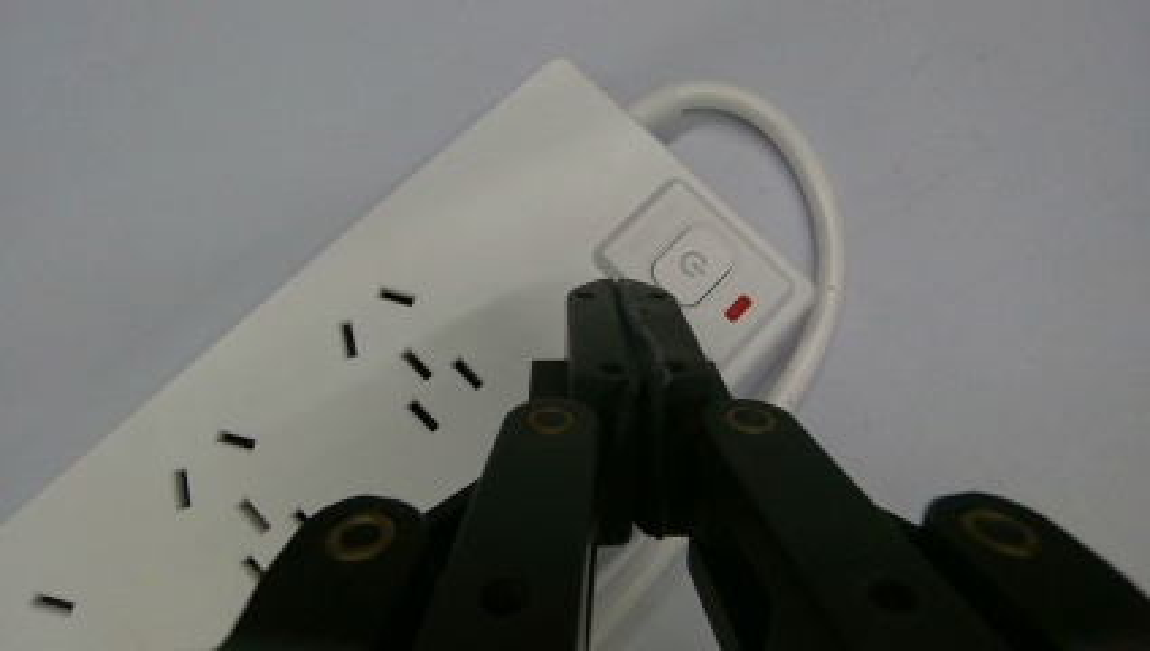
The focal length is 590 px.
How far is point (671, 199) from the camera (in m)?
0.13
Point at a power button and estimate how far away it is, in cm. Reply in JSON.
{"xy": [692, 264], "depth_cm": 13.0}
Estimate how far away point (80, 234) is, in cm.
15.5
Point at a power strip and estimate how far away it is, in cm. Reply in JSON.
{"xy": [345, 400], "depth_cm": 12.4}
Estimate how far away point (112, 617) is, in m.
0.11
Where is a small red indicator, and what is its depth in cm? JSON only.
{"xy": [741, 305], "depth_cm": 12.9}
